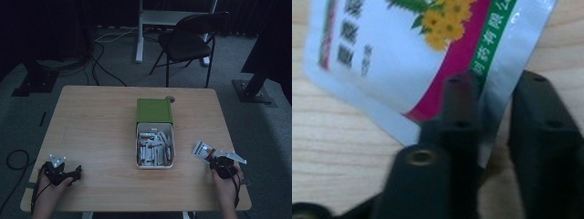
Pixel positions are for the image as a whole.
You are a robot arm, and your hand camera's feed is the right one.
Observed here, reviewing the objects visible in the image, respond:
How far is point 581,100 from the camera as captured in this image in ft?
0.415

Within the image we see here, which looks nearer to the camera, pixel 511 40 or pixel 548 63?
pixel 511 40

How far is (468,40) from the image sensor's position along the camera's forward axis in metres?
0.094

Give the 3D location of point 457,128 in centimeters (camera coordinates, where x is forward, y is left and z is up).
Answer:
(7.4, -0.4, -0.4)

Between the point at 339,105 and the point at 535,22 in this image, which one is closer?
the point at 535,22

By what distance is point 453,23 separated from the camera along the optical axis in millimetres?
94

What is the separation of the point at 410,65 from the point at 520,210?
56mm

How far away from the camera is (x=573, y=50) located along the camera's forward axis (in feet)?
0.447

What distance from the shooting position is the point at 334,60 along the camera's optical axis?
0.137m

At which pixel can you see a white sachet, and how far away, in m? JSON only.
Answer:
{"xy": [413, 29], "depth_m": 0.107}

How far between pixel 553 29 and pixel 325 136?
0.097 meters

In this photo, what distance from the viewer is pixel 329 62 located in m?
0.138

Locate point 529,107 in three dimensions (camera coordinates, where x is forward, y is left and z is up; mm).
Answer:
(81, -21, 1)

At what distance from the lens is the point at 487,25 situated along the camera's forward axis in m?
0.091

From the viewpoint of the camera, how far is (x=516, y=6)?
0.284ft

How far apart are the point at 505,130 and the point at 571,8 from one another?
69 mm

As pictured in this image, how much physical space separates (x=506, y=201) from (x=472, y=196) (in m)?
0.041
